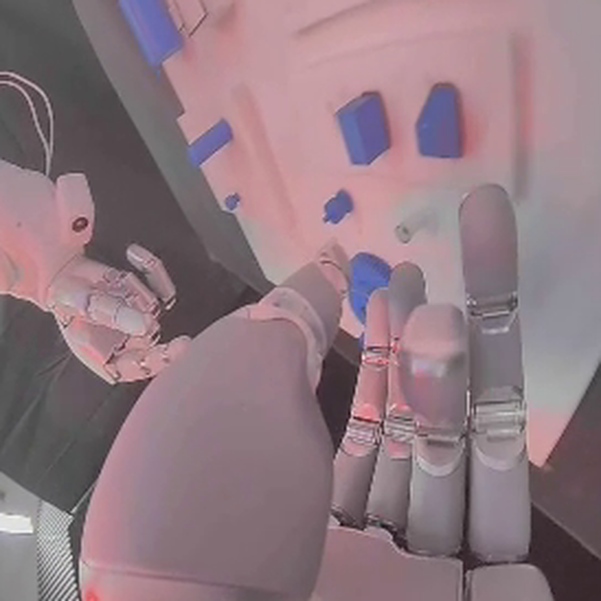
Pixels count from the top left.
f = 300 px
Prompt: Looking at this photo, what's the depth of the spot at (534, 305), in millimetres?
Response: The z-distance from the camera to the spot at (534, 305) is 121 mm.

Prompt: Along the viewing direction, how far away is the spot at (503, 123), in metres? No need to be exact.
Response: From where the picture was taken, the spot at (503, 123) is about 0.09 m away.

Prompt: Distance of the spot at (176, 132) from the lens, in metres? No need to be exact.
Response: Measured from the camera, the spot at (176, 132) is 0.42 m away.

